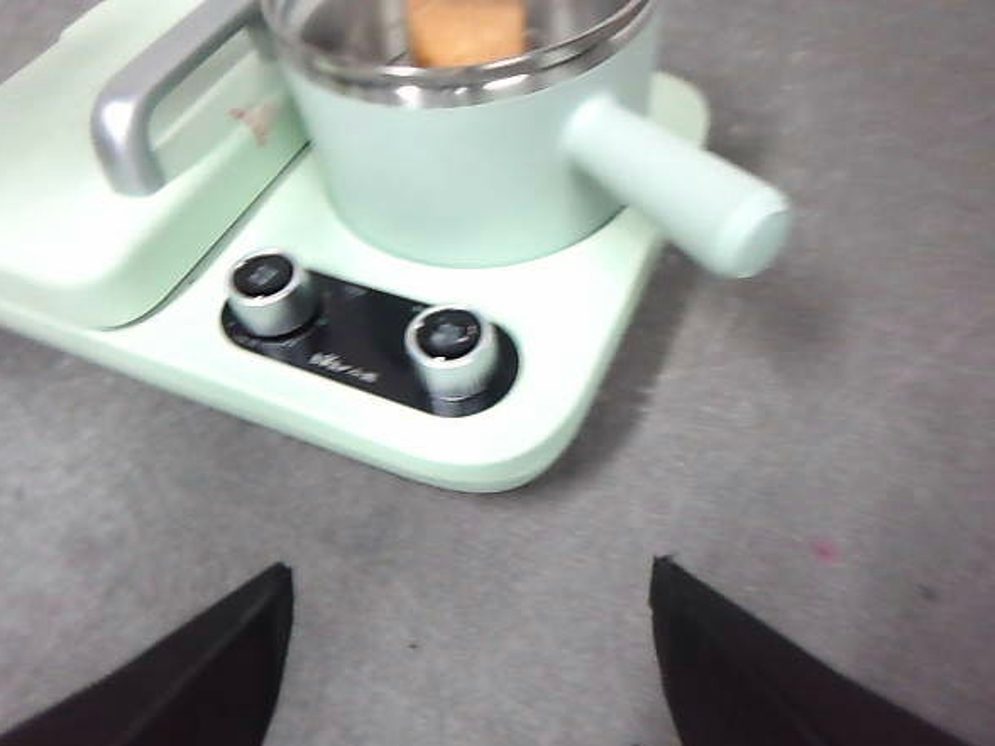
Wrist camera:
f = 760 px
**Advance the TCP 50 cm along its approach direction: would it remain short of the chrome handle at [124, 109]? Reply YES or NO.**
NO

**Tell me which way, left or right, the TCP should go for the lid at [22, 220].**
left

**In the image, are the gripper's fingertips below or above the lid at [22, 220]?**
below

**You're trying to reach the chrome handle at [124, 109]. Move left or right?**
left

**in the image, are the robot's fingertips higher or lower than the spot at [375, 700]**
higher

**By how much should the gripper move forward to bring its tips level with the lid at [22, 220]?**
23.5 cm

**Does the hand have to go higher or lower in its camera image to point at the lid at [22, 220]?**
up

